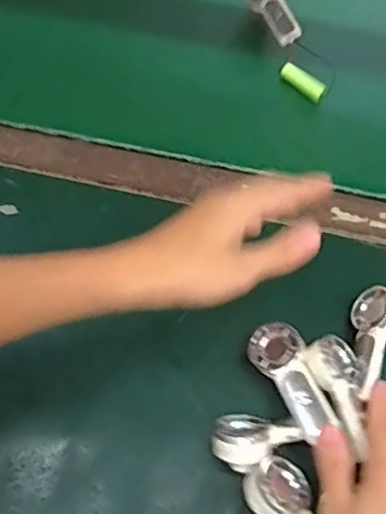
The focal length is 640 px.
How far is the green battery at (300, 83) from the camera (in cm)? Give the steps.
Edge pixels: (281, 68), (323, 97)
True size ≈ 5.3 cm
Size in the image = √((323 - 281)² + (97 - 68)²) = 51 px
Depth = focal length · true size / size in the image = 640 · 5.3 / 51 = 66.5 cm
